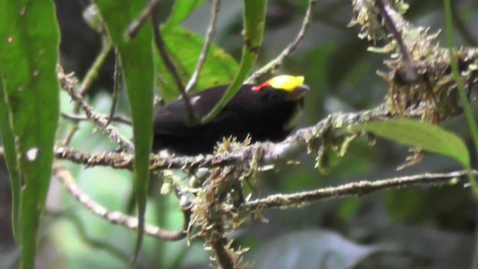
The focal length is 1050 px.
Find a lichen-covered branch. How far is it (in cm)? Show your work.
Pixel: (350, 190)
Edge pixels: (238, 208), (476, 170)
Apparent size = sqrt((476 - 238)^2 + (208 - 170)^2) = 241 px
Physical size ≈ 12.5 cm
Distance = focal length * physical size / apparent size = 1050 * 12.5 / 241 = 54.5 cm
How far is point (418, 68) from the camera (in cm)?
44.7
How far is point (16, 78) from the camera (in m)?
0.393
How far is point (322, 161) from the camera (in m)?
0.483
